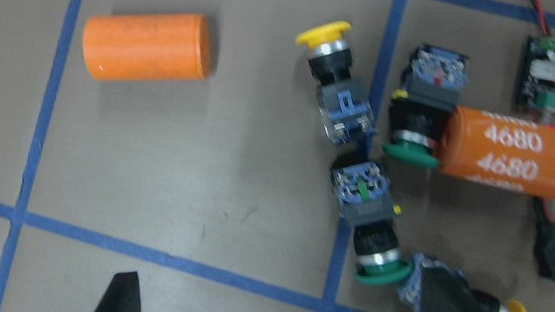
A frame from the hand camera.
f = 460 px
Up or down, going by the wrist camera, to point the end effector at the yellow-capped button seen at [328, 64]?
=> Up
Does the green-capped button seen at [422, 119] lie closer than 0.29 m to the tips of the claw? Write 1 for yes and 0 for no.
=> 1
How far forward must the end effector still travel before its fingertips draw even with the yellow-capped button seen at [328, 64]?
=> ~0.155 m
Which way must you shift to be aligned with the yellow-capped button seen at [328, 64]: left or right?
=> Right
